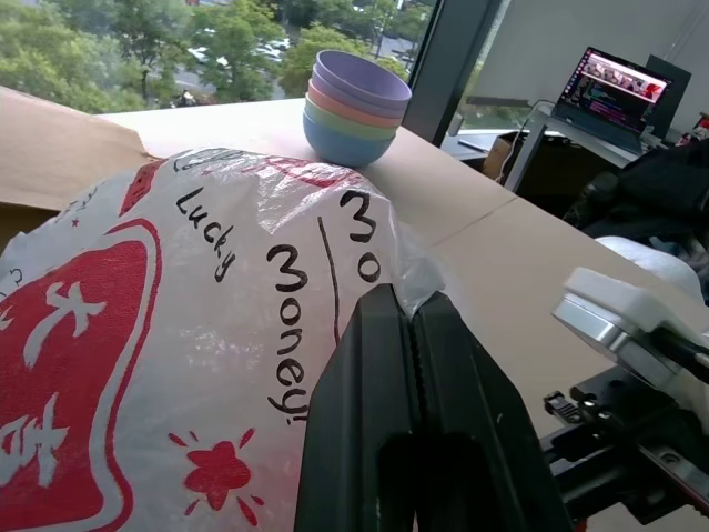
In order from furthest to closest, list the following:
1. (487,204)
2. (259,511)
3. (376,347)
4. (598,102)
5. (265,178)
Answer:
(598,102) → (487,204) → (265,178) → (259,511) → (376,347)

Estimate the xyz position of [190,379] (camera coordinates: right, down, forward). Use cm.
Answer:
(-4.3, 3.0, 11.5)

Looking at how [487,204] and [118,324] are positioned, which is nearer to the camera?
[118,324]

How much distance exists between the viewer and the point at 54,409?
0.125m

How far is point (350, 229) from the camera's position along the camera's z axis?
0.115m

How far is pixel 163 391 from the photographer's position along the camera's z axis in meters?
0.116

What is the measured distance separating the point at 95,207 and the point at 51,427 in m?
0.090

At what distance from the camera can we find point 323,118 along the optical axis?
20.25 inches

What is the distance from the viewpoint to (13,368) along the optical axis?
0.136 meters

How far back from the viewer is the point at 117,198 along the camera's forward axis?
17.4 centimetres

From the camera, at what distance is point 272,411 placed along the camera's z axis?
0.106 m

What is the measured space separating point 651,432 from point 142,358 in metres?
0.178

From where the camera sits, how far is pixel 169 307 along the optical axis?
0.423ft

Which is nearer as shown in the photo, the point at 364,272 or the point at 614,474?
the point at 364,272

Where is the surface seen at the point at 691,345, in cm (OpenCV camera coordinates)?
(11.4, 2.7, 14.6)

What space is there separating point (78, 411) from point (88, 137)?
1.043 feet

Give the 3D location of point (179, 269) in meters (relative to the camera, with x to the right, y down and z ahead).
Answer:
(-0.054, 0.001, 0.136)

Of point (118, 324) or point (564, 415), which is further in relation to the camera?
point (564, 415)

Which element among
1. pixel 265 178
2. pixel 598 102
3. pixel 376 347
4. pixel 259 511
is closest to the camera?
pixel 376 347

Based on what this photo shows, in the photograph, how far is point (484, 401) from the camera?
0.208 feet

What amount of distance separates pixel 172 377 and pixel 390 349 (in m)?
0.072

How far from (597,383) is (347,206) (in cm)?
13.9

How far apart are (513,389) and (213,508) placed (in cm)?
7.9
